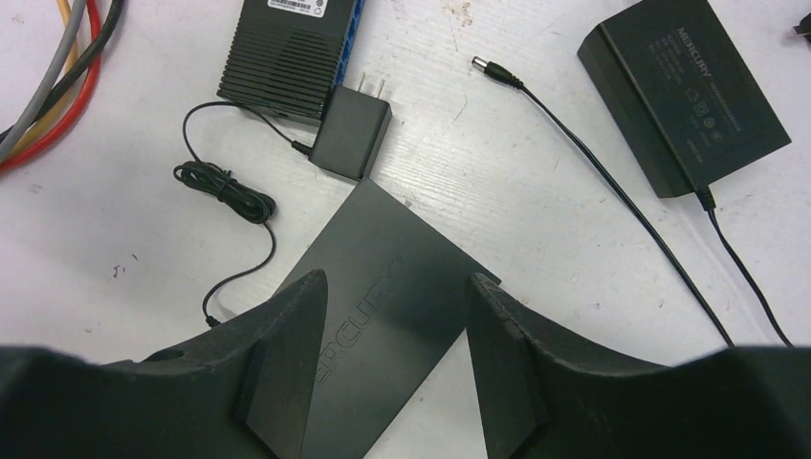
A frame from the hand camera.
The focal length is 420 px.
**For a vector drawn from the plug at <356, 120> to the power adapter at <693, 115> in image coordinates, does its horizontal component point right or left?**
Right

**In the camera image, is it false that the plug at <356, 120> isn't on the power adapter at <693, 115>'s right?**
No

